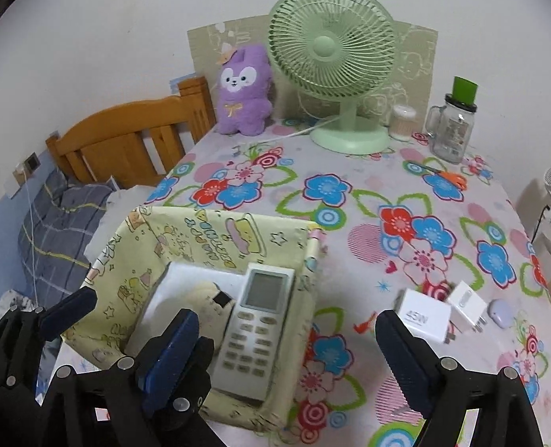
**Question:** Between the worktop located at column 367, row 164 and the white charger located at column 422, row 316, what's the distance? A rough figure will do.
**Answer:** 30 cm

**Question:** The surface at column 494, row 223 and the white charger located at column 422, row 316: which one is nearer to the camera?
**Answer:** The white charger located at column 422, row 316

**Question:** Compute the norm of the vector from the surface at column 131, row 304 to the surface at column 494, row 223. A rough figure will do.
**Answer:** 54 cm

